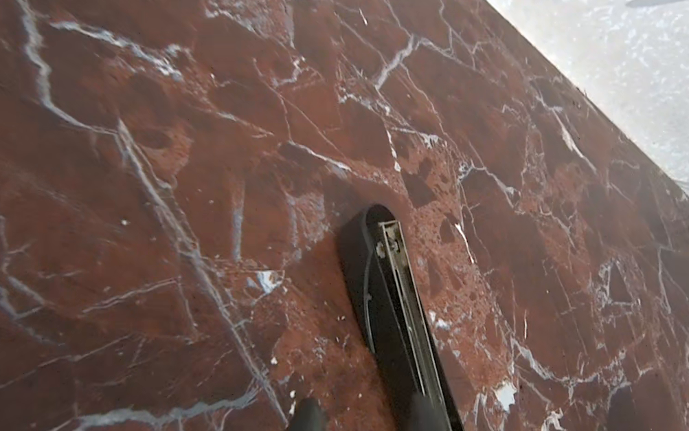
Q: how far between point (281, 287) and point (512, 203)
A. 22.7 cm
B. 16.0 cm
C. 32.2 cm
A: A.
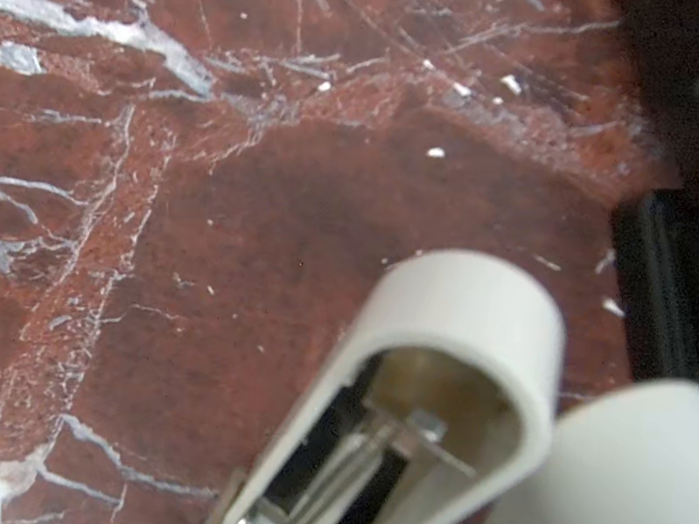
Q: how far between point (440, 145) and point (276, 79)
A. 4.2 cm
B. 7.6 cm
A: A.
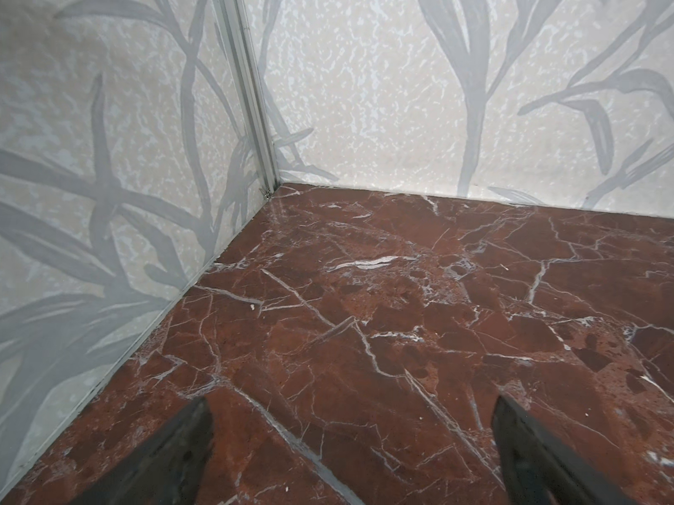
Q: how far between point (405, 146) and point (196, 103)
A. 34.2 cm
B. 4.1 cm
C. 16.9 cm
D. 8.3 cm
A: A.
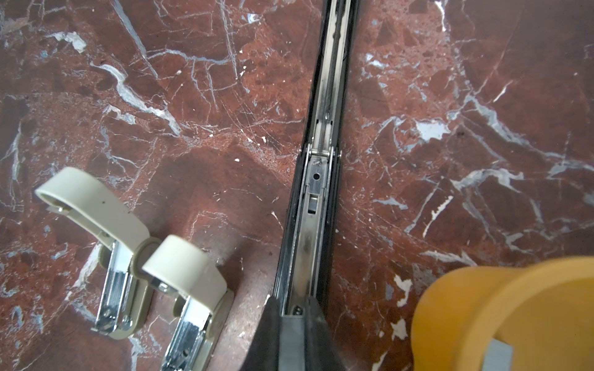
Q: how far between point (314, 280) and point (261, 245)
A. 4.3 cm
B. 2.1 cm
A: A.
